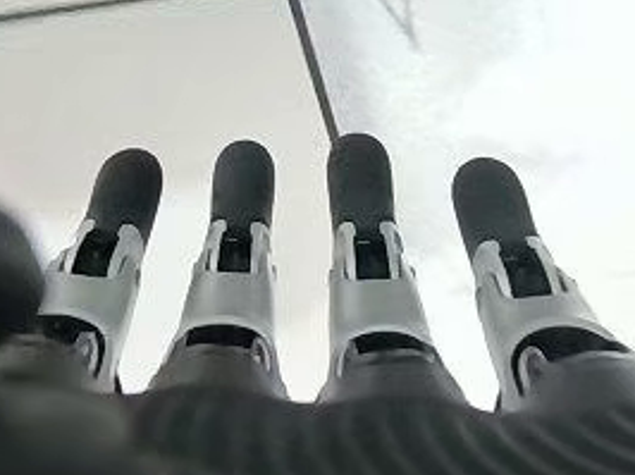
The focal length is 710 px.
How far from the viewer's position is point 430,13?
1.732ft

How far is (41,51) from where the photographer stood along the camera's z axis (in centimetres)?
23.6

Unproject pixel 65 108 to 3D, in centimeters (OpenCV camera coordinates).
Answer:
(-9.0, -4.6, 24.3)

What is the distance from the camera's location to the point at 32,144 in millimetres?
226

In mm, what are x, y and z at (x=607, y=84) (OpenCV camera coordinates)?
(205, -111, 519)

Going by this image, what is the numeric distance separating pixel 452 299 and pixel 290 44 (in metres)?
0.261

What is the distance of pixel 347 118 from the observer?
0.569m

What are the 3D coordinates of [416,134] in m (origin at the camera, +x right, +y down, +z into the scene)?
(0.077, -0.082, 0.560)

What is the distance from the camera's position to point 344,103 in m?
0.565

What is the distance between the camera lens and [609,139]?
53.1 centimetres

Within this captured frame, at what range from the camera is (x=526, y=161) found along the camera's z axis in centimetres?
55.0

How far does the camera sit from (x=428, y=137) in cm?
55.9

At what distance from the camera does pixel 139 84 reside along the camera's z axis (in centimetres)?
28.9
